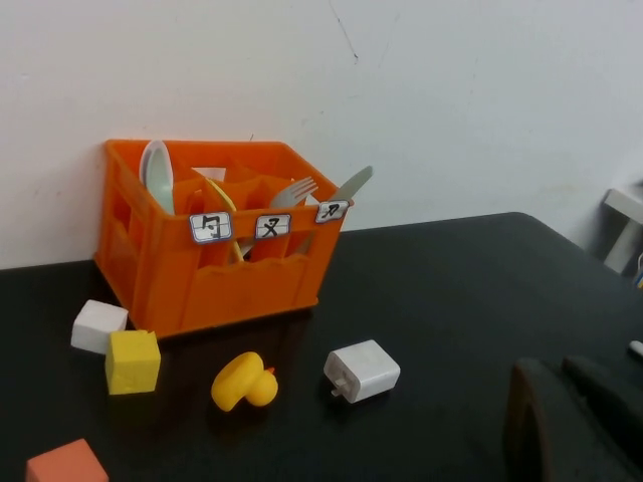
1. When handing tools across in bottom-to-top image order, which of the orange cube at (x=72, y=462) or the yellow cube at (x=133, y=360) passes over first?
the orange cube
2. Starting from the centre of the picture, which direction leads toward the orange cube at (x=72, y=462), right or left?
left
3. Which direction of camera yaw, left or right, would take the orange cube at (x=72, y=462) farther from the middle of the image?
right
